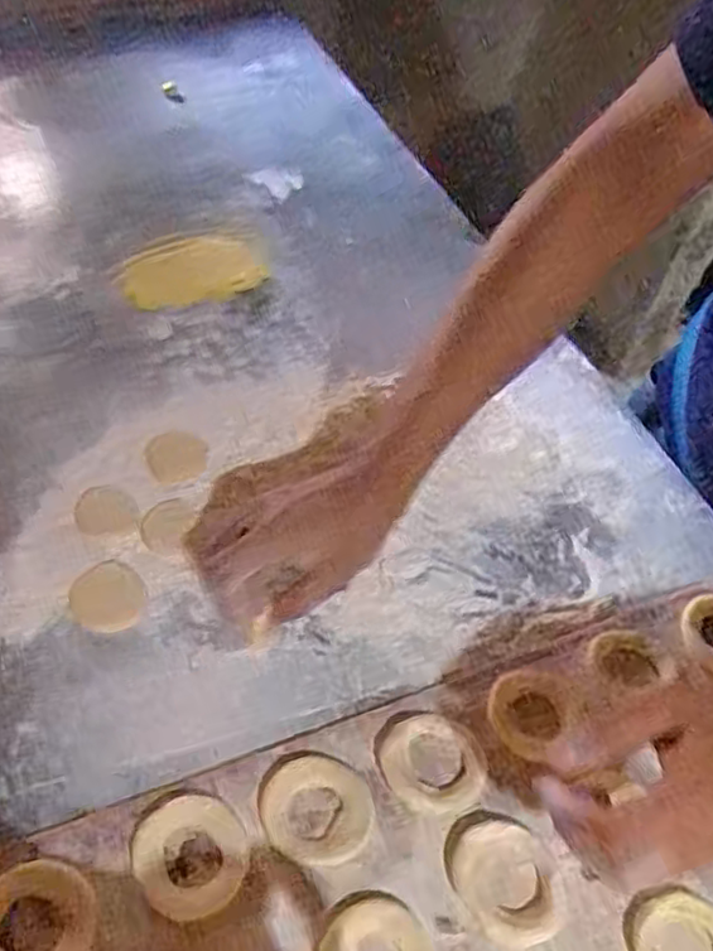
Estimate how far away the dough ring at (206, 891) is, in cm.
48.1
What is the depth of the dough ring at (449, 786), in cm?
52.9
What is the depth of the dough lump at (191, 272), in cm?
82.2
